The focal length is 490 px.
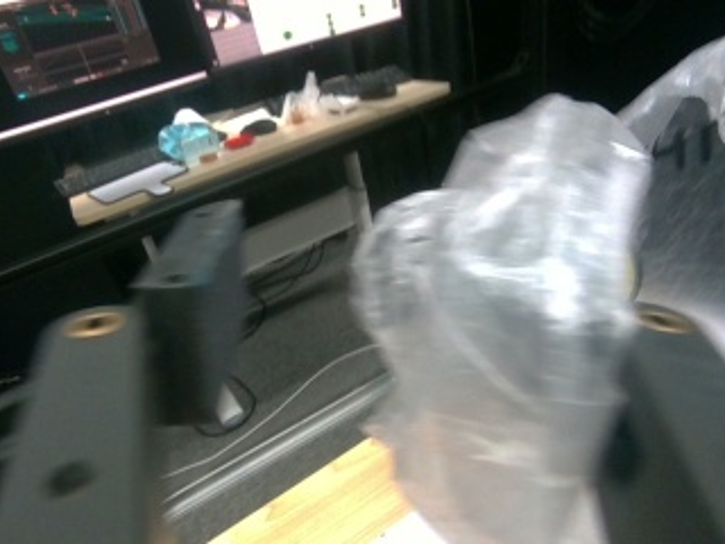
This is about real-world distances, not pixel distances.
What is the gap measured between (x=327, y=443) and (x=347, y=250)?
40.78 inches

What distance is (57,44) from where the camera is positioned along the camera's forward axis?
115.0cm

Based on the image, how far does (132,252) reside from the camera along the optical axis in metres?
1.443

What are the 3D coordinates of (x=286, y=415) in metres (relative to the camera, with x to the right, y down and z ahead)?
(-0.228, 0.429, 1.452)

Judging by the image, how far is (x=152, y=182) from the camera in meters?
1.046

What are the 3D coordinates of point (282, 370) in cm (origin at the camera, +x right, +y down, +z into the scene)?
(-26.9, 32.7, 161.6)

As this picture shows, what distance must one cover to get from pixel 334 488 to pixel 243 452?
3.318 feet

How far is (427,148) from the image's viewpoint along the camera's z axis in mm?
2131

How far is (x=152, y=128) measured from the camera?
1368 millimetres

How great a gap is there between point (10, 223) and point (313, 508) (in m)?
1.512

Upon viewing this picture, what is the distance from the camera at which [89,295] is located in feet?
4.908

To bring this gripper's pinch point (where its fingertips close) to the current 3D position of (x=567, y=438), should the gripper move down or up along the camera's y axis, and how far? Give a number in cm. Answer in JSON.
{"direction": "down", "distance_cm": 2.9}

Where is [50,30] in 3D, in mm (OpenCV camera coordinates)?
(-757, -587, 1135)

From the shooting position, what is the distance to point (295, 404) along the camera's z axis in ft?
4.861

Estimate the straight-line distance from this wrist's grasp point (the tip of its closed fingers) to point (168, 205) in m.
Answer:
0.916

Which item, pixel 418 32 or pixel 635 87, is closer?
pixel 635 87

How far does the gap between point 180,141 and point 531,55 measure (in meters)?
0.922

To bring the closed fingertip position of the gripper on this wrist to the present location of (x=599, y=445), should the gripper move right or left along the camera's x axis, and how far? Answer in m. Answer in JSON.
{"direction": "right", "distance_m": 0.038}

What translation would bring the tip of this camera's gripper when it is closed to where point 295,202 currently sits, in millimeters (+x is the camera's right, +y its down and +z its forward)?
(-238, -242, 1639)

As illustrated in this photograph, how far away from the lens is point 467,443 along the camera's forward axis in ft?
0.271

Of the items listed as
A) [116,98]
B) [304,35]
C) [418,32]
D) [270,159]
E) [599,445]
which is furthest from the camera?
[418,32]

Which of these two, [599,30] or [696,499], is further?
[599,30]

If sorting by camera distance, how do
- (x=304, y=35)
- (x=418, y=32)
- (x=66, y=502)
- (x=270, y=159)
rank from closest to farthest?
(x=66, y=502) → (x=270, y=159) → (x=304, y=35) → (x=418, y=32)

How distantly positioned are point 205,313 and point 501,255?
50 mm

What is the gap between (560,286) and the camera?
0.076m

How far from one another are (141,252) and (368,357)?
0.784 metres

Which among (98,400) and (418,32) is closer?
(98,400)
